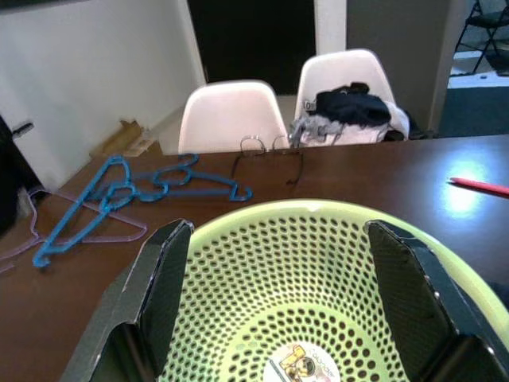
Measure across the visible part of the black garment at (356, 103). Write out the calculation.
True span ≈ 20.5 cm
Endpoints: (317, 98), (387, 107)
Span in pixels = √((387 − 317)² + (107 − 98)²) = 71 px
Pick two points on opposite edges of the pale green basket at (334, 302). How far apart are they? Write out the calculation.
True span ≈ 15.9 cm
Endpoints: (334, 201), (334, 361)
Span in pixels = 361 − 201 = 160 px
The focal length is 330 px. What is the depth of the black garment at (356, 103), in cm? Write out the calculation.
Distance = focal length × true span / span in pixels = 330 × 20.5 / 71 = 95.3 cm
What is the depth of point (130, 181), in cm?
69.5
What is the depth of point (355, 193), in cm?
53.1
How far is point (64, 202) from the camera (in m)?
0.665
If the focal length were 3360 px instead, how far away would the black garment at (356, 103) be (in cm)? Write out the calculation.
Distance = focal length × true span / span in pixels = 3360 × 20.5 / 71 = 970.1 cm
